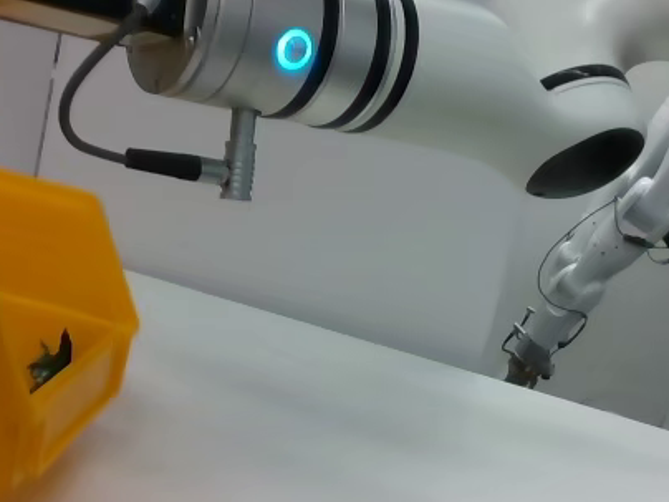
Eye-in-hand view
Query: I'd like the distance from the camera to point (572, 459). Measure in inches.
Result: It's 25.5 in away.
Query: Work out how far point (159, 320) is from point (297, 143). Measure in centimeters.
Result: That's roughly 18.8 cm.
